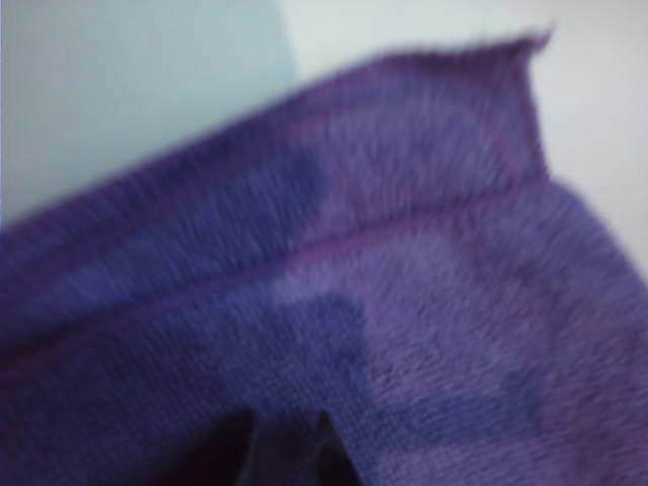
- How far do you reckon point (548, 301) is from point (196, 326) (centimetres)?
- about 9.2 cm
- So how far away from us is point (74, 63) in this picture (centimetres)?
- about 10.0 cm
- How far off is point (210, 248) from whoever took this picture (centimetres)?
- about 10.6 cm
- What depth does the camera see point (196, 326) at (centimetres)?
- about 10.1 cm
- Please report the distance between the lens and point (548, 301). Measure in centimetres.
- about 12.7 cm
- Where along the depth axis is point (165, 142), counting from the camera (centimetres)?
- about 10.6 cm
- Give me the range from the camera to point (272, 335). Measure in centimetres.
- about 10.5 cm
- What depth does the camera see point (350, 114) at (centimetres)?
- about 11.6 cm
